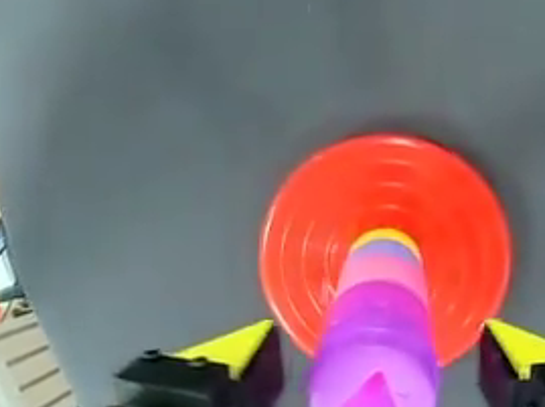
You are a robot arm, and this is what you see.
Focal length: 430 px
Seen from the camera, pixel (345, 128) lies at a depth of 295 mm.
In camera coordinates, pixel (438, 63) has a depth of 275 mm.
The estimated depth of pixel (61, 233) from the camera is 373 mm.
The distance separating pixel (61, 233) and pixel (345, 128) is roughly 278 mm.
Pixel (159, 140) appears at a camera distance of 338 mm.
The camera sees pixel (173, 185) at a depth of 335 mm.
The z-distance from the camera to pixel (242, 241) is 320 mm.
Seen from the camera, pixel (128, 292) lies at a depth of 352 mm.
